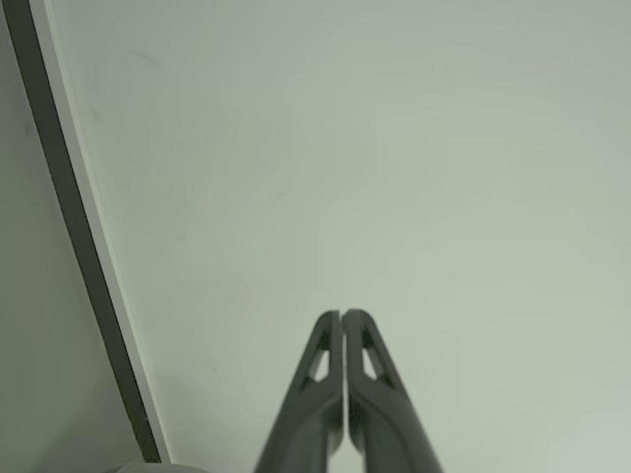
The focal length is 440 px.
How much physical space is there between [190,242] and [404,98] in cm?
41.8

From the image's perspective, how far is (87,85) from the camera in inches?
26.67

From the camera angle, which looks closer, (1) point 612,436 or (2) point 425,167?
(2) point 425,167

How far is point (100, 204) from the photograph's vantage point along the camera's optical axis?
74.7cm

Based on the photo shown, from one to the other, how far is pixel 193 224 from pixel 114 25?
30.4 centimetres

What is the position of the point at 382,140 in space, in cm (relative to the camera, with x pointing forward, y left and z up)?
(66.9, -10.2, 14.3)

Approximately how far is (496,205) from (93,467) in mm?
871

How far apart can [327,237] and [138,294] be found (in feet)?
1.221

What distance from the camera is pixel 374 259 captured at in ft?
2.426

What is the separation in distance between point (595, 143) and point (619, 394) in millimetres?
513

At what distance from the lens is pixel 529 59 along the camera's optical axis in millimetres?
611

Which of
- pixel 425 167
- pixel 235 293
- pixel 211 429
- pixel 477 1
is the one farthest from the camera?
pixel 211 429

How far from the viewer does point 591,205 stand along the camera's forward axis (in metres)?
0.670

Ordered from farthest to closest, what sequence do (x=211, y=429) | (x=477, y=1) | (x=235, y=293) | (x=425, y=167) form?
(x=211, y=429)
(x=235, y=293)
(x=425, y=167)
(x=477, y=1)

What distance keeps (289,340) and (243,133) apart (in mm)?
383

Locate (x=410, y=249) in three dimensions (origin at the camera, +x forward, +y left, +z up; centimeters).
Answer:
(72.8, -16.2, -2.3)

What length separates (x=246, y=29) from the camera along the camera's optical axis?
0.632m

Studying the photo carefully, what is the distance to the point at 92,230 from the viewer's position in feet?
2.452

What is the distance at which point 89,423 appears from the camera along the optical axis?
784 mm

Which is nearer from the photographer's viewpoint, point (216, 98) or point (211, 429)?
point (216, 98)

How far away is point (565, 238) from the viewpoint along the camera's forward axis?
2.277 feet

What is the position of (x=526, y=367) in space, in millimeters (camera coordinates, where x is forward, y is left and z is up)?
(791, -410, -253)
